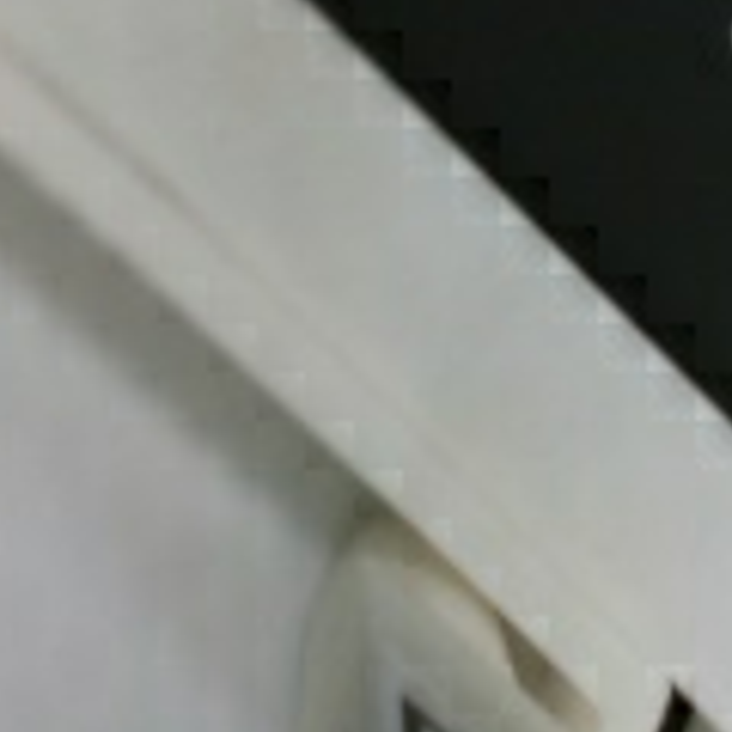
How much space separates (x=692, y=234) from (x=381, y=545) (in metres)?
0.055

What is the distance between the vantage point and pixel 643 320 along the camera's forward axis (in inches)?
5.77

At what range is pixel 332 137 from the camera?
0.116 m

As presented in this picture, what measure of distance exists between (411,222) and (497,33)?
3.4 centimetres

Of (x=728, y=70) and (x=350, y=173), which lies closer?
(x=350, y=173)

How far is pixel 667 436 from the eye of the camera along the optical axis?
4.68 inches

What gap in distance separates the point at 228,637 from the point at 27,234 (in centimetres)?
4.5

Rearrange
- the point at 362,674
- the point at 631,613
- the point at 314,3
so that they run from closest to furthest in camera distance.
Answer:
1. the point at 362,674
2. the point at 631,613
3. the point at 314,3

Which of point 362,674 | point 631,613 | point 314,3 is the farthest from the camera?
point 314,3

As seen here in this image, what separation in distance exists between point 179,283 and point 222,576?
3.9cm

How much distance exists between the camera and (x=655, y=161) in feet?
0.474

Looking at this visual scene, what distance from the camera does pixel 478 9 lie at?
0.143 meters

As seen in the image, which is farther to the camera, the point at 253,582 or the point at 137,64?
the point at 253,582

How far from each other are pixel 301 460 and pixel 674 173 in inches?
2.42

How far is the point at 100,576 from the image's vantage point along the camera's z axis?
149mm

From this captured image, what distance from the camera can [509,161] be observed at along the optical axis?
0.474 ft

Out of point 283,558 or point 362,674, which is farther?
point 283,558

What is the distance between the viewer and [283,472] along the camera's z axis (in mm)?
147

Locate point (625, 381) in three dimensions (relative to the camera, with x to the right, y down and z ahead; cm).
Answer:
(3.2, 0.1, 11.8)

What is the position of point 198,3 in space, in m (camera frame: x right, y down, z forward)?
(-0.020, -0.024, 0.115)

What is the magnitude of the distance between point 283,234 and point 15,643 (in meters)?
0.064

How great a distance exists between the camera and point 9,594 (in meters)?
0.149

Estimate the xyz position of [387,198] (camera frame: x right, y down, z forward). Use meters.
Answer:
(0.003, -0.011, 0.117)
